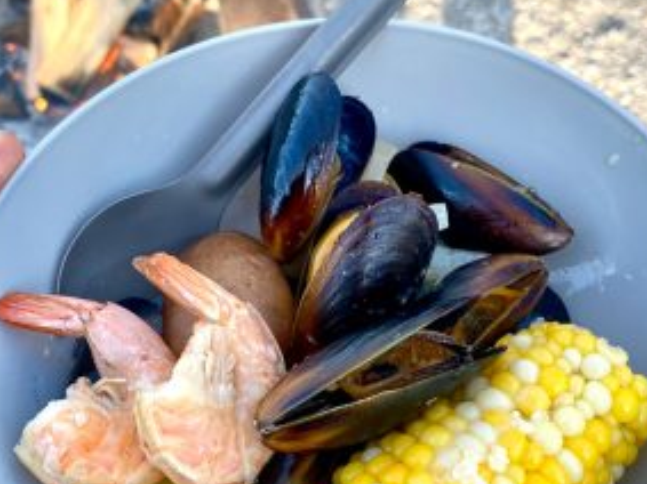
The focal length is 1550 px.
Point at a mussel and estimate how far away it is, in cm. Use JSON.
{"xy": [401, 359], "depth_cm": 38.2}
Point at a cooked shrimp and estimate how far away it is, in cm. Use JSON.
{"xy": [209, 386], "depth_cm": 37.3}
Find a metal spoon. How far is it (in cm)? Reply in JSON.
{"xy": [254, 124], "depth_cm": 42.5}
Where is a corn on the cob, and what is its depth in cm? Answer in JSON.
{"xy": [497, 476], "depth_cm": 38.6}
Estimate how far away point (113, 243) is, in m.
0.42
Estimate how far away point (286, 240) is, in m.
0.42
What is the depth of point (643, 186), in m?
0.41
